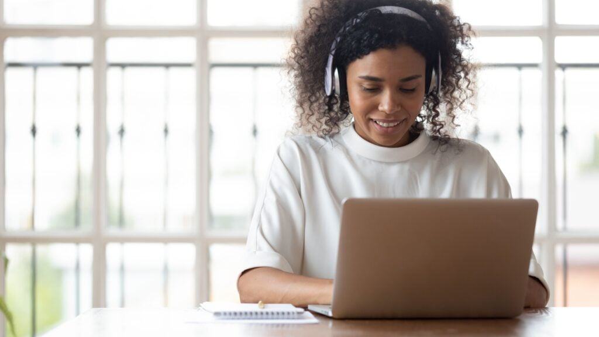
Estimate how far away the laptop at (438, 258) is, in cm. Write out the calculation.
Endpoints: (337, 256), (532, 259)
Physical size ~ 30.0 cm
Size in pixels = sqrt((532 - 337)**2 + (259 - 256)**2) = 195 px
Focal length ~ 1320 px
Depth = focal length * physical size / size in pixels = 1320 * 30.0 / 195 = 203.1 cm
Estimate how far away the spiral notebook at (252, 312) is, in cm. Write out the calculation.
Endpoints: (201, 309), (305, 311)
Physical size ~ 16.5 cm
Size in pixels = sqrt((305 - 201)**2 + (311 - 309)**2) = 104 px
Depth = focal length * physical size / size in pixels = 1320 * 16.5 / 104 = 209.4 cm
